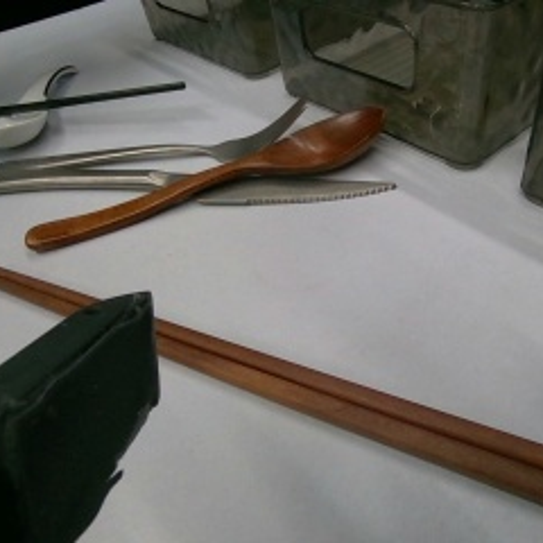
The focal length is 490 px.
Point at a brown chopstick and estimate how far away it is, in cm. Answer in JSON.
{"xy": [483, 464], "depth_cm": 13.6}
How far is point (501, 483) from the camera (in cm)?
13.4
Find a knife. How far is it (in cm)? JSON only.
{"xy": [259, 191], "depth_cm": 24.3}
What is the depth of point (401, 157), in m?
0.254
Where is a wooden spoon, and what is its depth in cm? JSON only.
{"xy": [326, 143], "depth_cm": 24.4}
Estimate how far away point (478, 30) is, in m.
0.197
